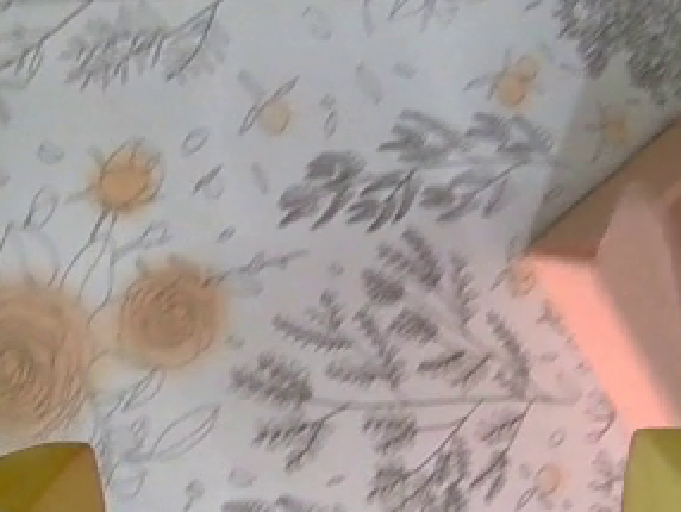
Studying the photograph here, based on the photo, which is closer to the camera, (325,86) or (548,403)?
(325,86)

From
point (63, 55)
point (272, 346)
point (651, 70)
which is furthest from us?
point (651, 70)

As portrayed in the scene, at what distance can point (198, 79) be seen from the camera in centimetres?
26.1

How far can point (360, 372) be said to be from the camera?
28.2cm

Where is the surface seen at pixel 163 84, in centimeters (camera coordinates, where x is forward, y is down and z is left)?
(25.6, -4.8, 5.0)

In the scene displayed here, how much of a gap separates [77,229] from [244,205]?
47mm

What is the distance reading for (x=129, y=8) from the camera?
25.2cm

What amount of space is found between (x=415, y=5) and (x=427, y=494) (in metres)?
0.153

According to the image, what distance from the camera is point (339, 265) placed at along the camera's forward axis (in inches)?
11.03

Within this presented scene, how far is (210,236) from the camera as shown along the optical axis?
26.2cm

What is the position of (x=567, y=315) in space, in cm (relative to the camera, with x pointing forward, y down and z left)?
(31.5, 1.9, -7.6)

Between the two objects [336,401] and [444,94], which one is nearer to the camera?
[336,401]

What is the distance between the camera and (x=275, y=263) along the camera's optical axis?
0.270 metres

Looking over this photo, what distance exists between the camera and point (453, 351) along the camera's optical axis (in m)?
0.298

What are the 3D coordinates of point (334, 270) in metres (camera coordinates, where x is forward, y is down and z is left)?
(0.279, 0.004, 0.002)

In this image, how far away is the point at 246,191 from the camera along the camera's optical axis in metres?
0.267

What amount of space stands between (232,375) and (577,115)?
0.508 feet

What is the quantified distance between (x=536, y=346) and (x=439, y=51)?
10.3 centimetres

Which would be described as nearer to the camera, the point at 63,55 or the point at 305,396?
the point at 63,55

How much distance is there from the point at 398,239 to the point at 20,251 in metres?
0.112

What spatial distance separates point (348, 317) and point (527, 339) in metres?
0.067

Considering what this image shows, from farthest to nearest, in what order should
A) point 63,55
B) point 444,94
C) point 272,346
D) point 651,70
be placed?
1. point 651,70
2. point 444,94
3. point 272,346
4. point 63,55

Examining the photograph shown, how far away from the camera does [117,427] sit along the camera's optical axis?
0.814 feet
